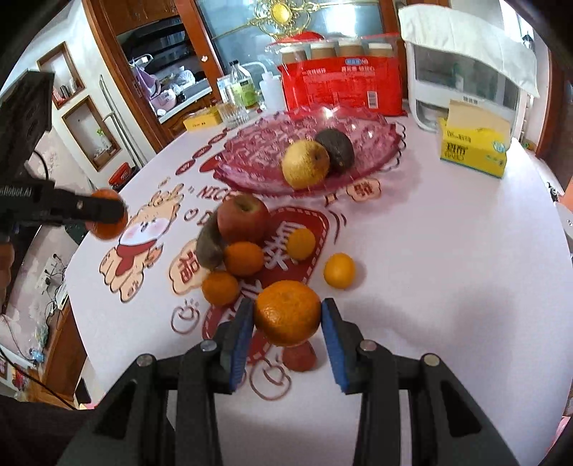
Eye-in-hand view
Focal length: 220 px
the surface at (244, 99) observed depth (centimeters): 59.1
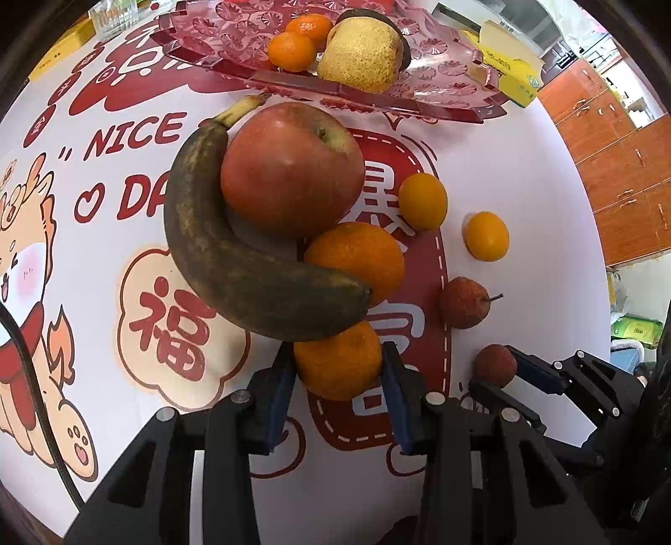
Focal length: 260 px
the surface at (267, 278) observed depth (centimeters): 8.7
